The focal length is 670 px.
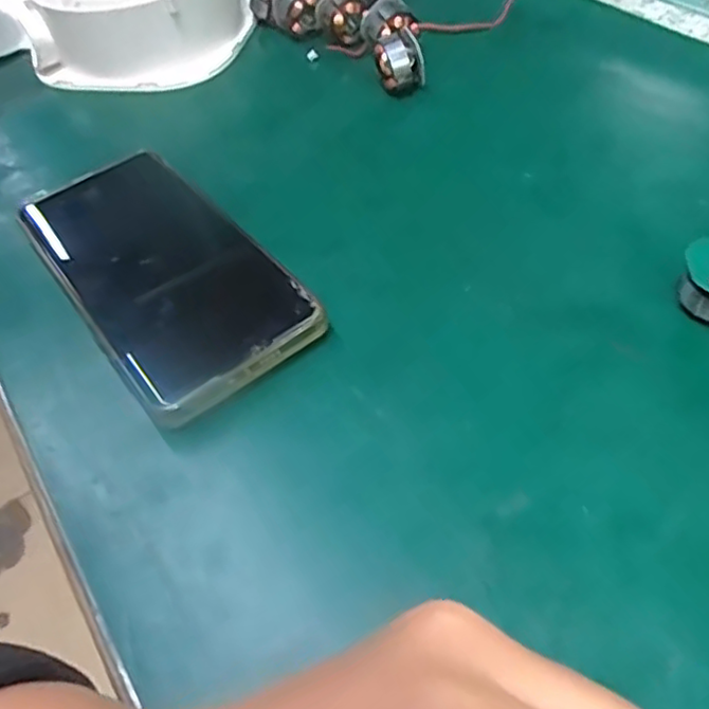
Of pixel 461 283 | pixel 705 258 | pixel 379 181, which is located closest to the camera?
pixel 705 258

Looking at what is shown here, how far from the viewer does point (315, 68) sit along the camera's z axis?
413mm

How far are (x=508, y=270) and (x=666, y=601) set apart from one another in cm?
14.4

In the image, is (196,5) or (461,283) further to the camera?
(196,5)

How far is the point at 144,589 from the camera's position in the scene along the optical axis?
211 millimetres

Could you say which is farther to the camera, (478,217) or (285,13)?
(285,13)

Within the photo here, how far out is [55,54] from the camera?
41.7cm

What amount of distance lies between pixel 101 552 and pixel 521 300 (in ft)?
0.598

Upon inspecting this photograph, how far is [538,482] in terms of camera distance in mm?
222

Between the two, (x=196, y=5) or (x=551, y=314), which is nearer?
(x=551, y=314)

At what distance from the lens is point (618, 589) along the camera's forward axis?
7.87 inches

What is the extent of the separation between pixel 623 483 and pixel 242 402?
137mm

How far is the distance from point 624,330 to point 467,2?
0.330 metres

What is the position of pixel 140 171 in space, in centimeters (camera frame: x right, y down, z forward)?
(-10.9, -9.3, 33.8)

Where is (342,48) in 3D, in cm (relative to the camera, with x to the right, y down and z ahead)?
(-0.8, -19.2, 41.5)

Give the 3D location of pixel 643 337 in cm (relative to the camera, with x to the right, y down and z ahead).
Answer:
(11.0, -0.7, 25.7)

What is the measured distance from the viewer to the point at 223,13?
0.428 meters

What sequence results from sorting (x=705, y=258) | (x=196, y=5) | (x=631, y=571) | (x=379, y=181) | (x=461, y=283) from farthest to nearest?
(x=196, y=5)
(x=379, y=181)
(x=461, y=283)
(x=705, y=258)
(x=631, y=571)

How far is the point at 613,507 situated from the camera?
0.706 feet

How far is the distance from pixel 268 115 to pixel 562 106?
6.66 inches

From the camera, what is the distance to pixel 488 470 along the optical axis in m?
0.227

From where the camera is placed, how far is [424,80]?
1.227 feet

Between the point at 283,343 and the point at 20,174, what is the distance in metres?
0.215
